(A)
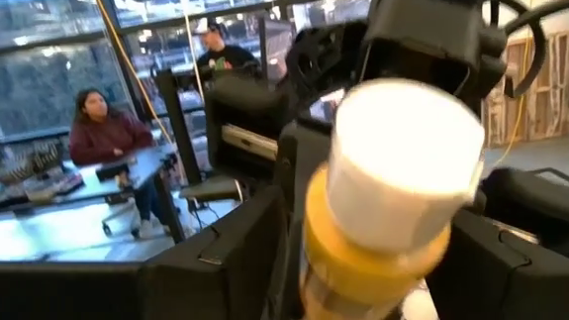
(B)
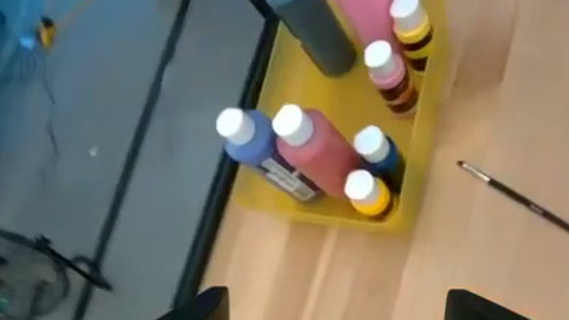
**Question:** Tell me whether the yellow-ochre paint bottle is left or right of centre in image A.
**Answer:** right

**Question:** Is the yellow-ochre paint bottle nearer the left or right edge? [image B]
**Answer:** right

